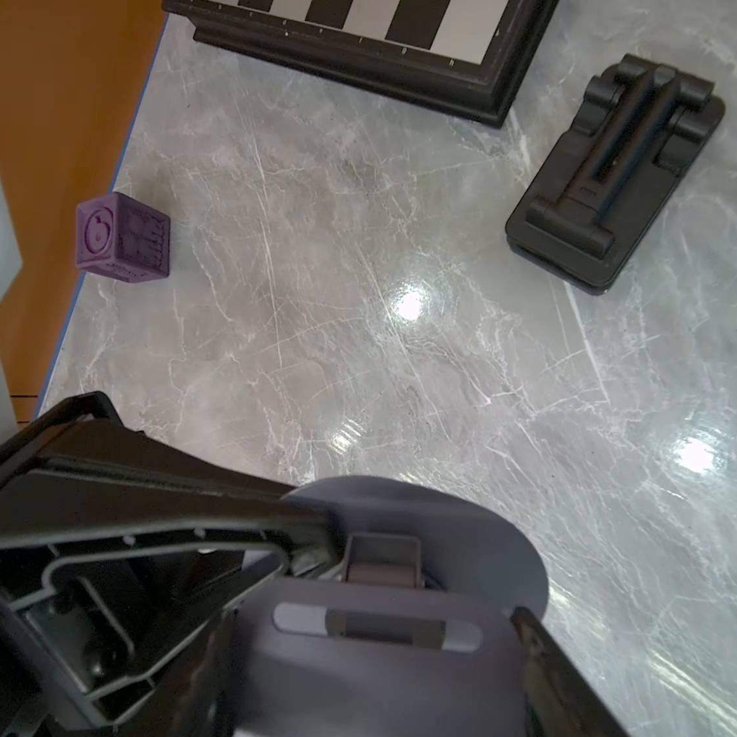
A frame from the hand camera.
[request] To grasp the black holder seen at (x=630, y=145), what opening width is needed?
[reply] About 2.7 in.
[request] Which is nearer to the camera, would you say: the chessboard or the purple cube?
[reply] The nearer one is the chessboard.
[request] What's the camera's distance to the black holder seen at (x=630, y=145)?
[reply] I'd estimate 9.4 in.
